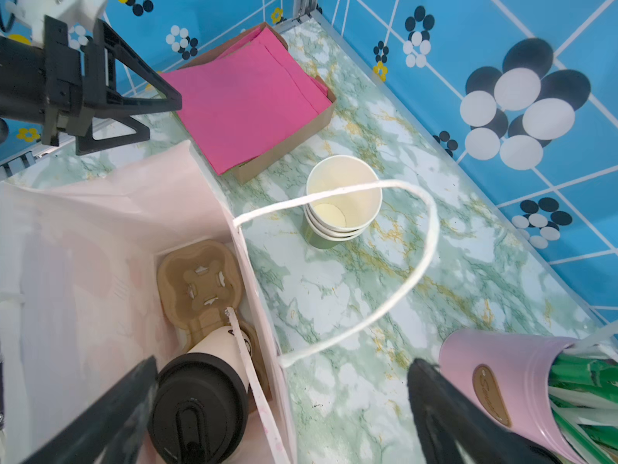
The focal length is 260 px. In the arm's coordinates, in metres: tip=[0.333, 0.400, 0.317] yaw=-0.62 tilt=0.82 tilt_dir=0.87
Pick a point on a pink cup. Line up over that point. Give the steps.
Pink cup: pixel (516, 356)
Where the gripper would land: (267, 358)
Offset right in the image ≈ 0.269 m
Offset up in the image ≈ -0.008 m
Image right, in the arm's axes = (cos(yaw), sin(yaw)) = (cos(-0.62), sin(-0.62)) = (0.814, -0.581)
Image up, in the arm's axes = (-sin(yaw), cos(yaw)) = (0.581, 0.814)
Move = offset right × image right + offset up × image up = 0.269 × (0.814, -0.581) + (-0.008) × (0.581, 0.814) = (0.214, -0.163) m
Target = tip + move = (0.333, 0.400) + (0.214, -0.163) = (0.547, 0.237) m
Length of the move = √(0.214² + (-0.163)²) = 0.269 m
Lined up to begin with (within 0.02 m)? 0.269 ≥ 0.02, so no
